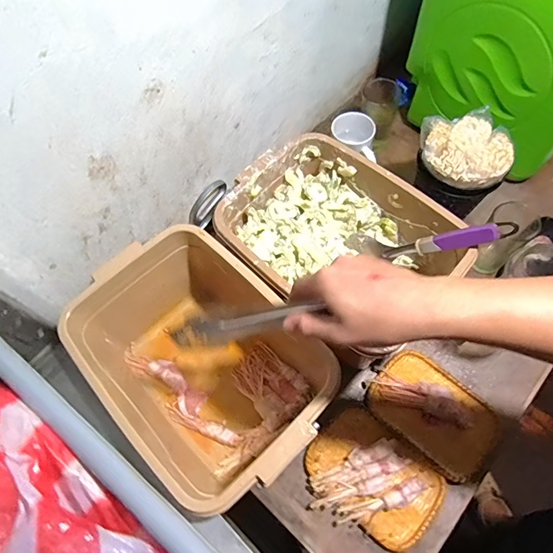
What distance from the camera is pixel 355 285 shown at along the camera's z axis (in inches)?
13.04

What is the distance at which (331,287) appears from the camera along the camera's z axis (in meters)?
0.341

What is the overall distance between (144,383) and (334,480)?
335 mm

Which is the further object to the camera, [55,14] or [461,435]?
[461,435]

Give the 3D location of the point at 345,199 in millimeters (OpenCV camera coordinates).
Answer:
(113, -127, 657)

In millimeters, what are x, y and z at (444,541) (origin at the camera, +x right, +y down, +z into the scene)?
(234, 370, 559)

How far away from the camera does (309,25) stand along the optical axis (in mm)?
678

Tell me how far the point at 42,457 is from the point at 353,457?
40.3cm

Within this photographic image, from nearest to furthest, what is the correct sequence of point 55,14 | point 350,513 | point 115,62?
1. point 55,14
2. point 115,62
3. point 350,513

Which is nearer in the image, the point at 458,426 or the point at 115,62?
the point at 115,62

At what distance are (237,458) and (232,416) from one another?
0.207 ft

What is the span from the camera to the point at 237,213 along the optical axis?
624mm

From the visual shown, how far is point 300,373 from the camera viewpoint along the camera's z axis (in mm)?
642

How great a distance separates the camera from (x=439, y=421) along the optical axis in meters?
0.600

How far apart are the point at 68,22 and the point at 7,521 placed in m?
0.457

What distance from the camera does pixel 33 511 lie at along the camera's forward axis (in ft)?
1.108

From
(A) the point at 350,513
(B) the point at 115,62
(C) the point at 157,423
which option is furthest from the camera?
(C) the point at 157,423

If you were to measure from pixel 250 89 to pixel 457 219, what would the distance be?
0.387m

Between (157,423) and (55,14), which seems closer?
(55,14)

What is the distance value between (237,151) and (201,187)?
0.095 m

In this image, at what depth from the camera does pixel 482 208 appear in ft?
2.668

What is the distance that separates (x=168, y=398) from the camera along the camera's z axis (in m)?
0.650

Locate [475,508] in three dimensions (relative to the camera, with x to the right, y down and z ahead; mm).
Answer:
(556, 649, 1120)
